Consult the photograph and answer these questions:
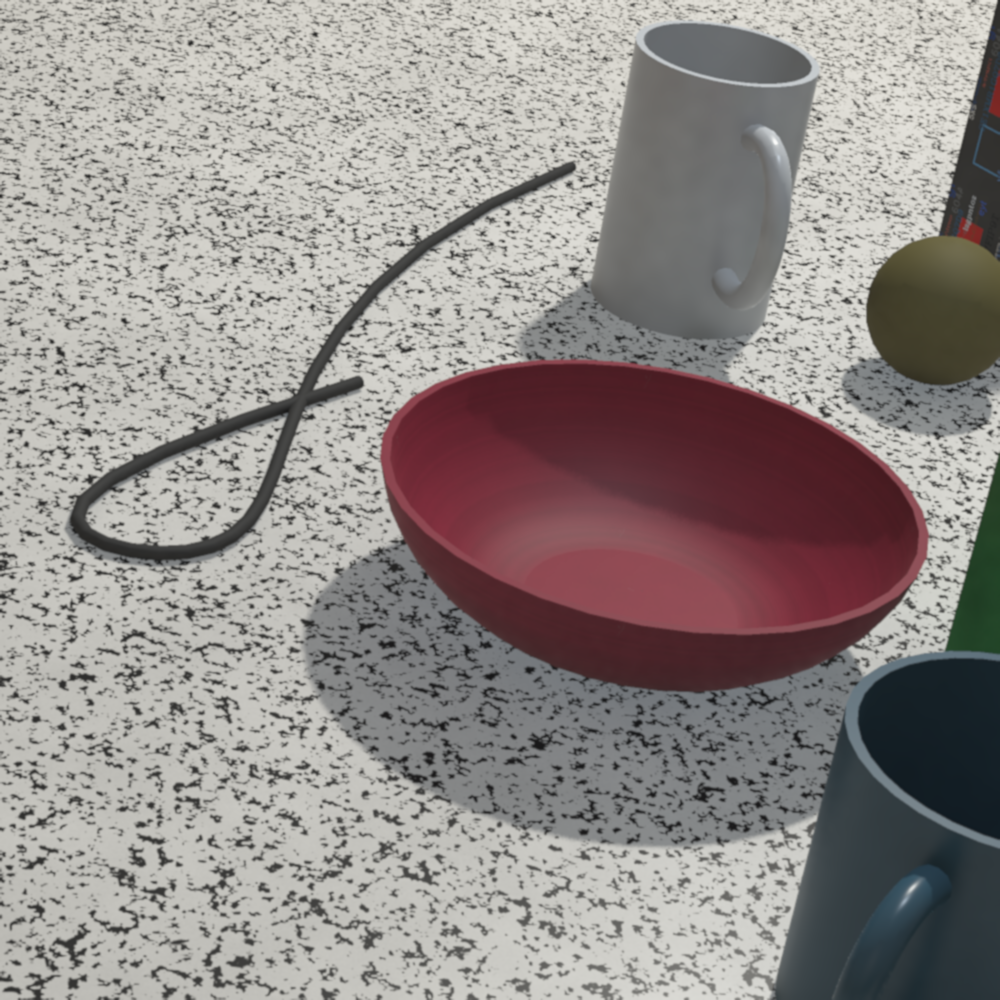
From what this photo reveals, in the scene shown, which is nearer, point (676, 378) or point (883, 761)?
point (883, 761)

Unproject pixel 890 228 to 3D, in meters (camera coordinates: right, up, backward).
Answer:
(0.171, 0.119, -1.125)

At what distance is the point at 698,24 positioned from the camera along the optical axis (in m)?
1.000

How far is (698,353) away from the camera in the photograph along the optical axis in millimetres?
980

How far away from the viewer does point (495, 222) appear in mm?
1064

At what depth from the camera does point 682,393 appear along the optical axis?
85.1 cm

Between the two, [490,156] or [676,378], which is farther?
[490,156]

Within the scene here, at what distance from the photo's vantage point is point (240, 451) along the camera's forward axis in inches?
33.74

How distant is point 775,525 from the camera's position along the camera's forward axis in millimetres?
833

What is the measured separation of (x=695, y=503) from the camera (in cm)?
84.4

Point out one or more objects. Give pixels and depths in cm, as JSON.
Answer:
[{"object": "bowl", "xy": [649, 521], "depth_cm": 84.1}]

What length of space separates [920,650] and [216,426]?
24.3 cm

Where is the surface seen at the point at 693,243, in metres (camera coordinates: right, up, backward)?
(0.073, 0.097, -0.972)

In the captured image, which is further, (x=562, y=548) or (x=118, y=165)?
(x=118, y=165)

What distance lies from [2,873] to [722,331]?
0.437 m

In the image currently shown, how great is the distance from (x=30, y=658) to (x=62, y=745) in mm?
43

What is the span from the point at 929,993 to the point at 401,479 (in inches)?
10.25

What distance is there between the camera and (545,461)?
84.2cm
